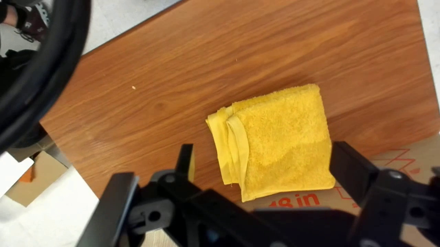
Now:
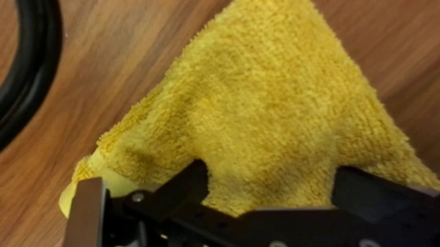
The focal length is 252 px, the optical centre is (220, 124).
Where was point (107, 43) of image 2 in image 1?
[251, 67]
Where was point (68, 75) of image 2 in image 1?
[230, 71]
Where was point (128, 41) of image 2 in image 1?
[259, 69]
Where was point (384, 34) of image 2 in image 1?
[337, 99]
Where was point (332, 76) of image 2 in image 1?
[319, 106]
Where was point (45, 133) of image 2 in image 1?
[206, 87]
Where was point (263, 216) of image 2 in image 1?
on the gripper
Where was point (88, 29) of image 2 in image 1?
[247, 60]
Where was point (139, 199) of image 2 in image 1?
on the gripper
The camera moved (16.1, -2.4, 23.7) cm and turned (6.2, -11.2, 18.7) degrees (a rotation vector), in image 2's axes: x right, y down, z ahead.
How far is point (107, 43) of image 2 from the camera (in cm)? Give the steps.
In image 1: (251, 67)
Lens distortion: small
Corrected for the turn = (251, 67) rotated by (-6.2, 11.2, -18.7) degrees = (285, 78)
Parallax in x = 285 - 107 = 178 px
Pixels from centre = 285 - 220 = 65 px
Depth = (focal length * move right - pixels from centre * move ahead) / parallax = (252 * 16.1 - 65 * 23.7) / 178 = (4057.2 - 1540.5) / 178 = 2516.7 / 178 = 14.1 cm
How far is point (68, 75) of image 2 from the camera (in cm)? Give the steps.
In image 1: (230, 71)
Lens distortion: small
Corrected for the turn = (230, 71) rotated by (-6.2, 11.2, -18.7) degrees = (265, 89)
Parallax in x = 265 - 68 = 197 px
Pixels from centre = 265 - 220 = 45 px
Depth = (focal length * move right - pixels from centre * move ahead) / parallax = (252 * 16.1 - 45 * 23.7) / 197 = (4057.2 - 1066.5) / 197 = 2990.7 / 197 = 15.2 cm
